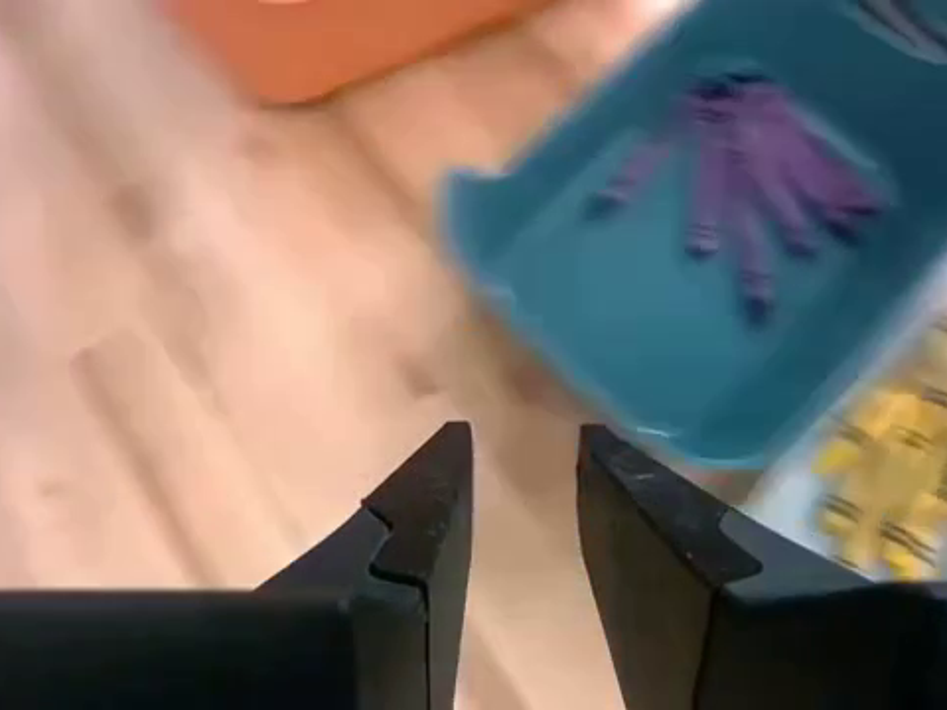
How far forward along the gripper's axis does the teal bin seen at <776, 217> sit relative to the gripper's fingertips?
a. 37 centimeters
b. 11 centimeters
c. 20 centimeters
d. 6 centimeters
Answer: c.
How far does the purple crayons seen at <756, 168> sit from the gripper fingertips?
a. 11 centimeters
b. 24 centimeters
c. 17 centimeters
Answer: b.
How much should the hand move in the plane perpendicular to the gripper's axis to point right at the teal bin seen at <776, 217>?
a. 13 centimeters right; 1 centimeter up
b. 13 centimeters left; 1 centimeter up
Answer: a.
